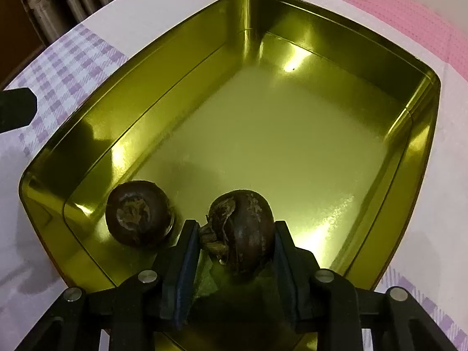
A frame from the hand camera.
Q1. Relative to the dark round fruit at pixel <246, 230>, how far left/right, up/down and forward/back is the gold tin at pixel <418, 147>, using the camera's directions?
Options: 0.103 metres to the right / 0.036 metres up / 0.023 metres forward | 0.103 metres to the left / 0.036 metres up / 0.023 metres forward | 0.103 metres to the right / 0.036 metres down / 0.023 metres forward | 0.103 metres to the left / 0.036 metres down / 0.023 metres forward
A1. 0.103 metres to the right / 0.036 metres up / 0.023 metres forward

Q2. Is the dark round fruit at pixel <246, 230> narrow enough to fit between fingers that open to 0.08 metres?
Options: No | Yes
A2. Yes

